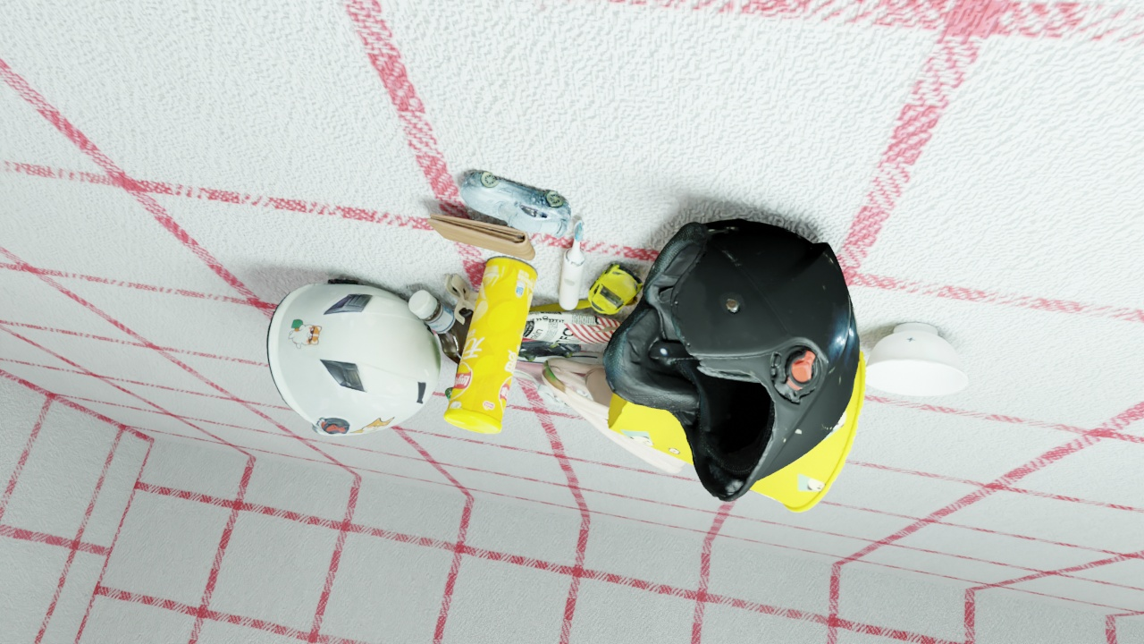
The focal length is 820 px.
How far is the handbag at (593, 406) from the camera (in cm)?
118.2
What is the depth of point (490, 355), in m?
0.98
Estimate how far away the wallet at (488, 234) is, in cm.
94.2
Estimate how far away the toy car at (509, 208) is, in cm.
86.5
